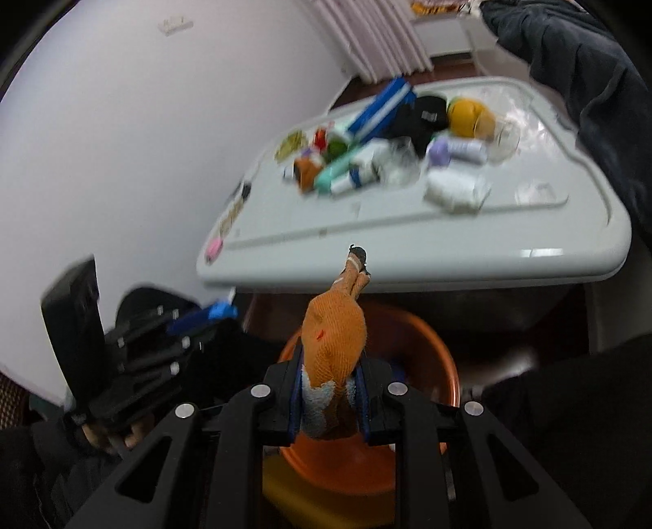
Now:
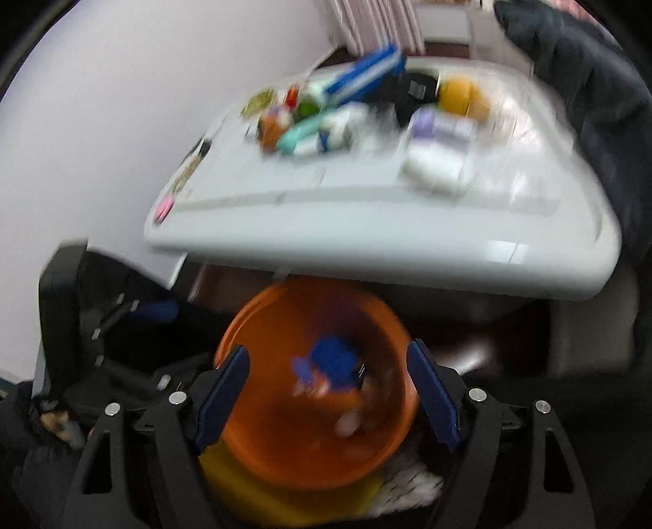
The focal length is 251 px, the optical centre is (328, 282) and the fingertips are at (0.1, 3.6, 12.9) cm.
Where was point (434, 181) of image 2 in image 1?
[454, 201]
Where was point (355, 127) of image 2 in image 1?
[380, 161]
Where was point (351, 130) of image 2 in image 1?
[376, 164]
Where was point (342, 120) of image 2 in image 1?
[368, 156]
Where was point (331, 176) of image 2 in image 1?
[365, 208]
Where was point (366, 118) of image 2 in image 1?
[388, 152]
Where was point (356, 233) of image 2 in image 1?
[393, 256]
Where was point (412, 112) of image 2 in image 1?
[427, 142]
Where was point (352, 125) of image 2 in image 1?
[377, 160]
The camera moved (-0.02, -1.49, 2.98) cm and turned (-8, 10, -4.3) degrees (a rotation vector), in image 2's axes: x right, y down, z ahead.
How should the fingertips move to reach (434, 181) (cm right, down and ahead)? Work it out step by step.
Match in image 1: (454, 201)
Lens distortion: too large to triangulate
Depth by eye ≈ 19.8 cm
Right of the camera ≈ 9.5 cm
Down from the camera ≈ -9.1 cm
Offset = (right, down, depth) − fingertips = (9.5, -9.1, 19.8) − (0.1, 3.6, 12.9) = (9.4, -12.7, 6.9) cm
Is that point where the fingertips would close? no
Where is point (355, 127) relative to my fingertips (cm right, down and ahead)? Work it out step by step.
Match in image 1: (380, 161)
Lens distortion: too large to triangulate
Depth by eye ≈ 24.9 cm
Right of the camera ≈ 3.2 cm
Down from the camera ≈ -18.0 cm
Offset = (right, down, depth) − fingertips = (3.2, -18.0, 24.9) − (0.1, 3.6, 12.9) = (3.1, -21.6, 12.0) cm
Is that point where the fingertips would close? no
